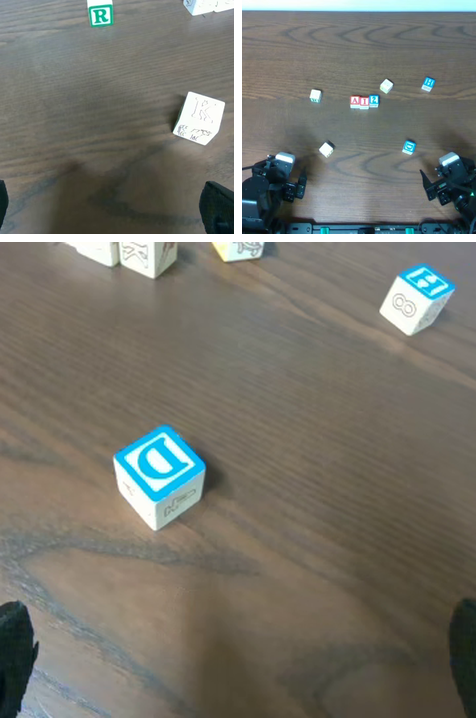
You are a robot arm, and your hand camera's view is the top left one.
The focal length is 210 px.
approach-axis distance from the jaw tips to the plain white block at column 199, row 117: 8 cm
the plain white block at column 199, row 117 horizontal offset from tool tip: Right: 8 cm
